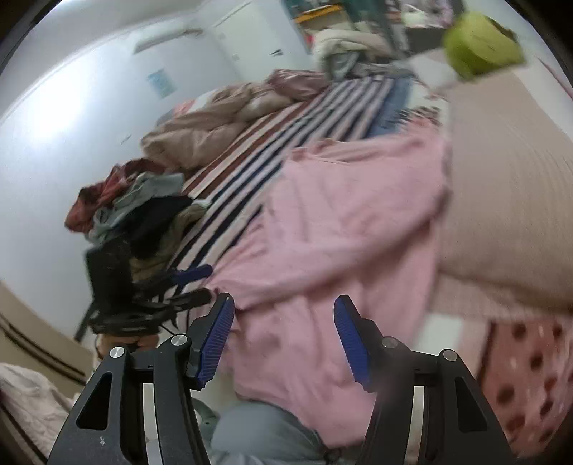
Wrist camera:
Please report the distance between the lens and the spot at pixel column 333, row 246. [mm] Answer in a sentence.

In this image, the depth of the spot at pixel column 333, row 246 is roughly 264 millimetres.

Which is the closer of the two, the spot at pixel column 396, row 309 or the spot at pixel column 146, row 76? Answer in a sentence.

Between the spot at pixel column 396, row 309 and the spot at pixel column 146, row 76, the one that comes first in depth is the spot at pixel column 396, row 309.

Give me the direct distance from the spot at pixel column 252, row 349 to the spot at pixel column 146, row 76. [mm] Answer in a sentence.

The distance separating the spot at pixel column 252, row 349 and the spot at pixel column 146, row 76 is roughly 3103 millimetres.

How far is the spot at pixel column 345, row 239 from where the picture was taken in mm? Answer in a sentence.

Seen from the camera, the spot at pixel column 345, row 239 lies at a depth of 266 millimetres.

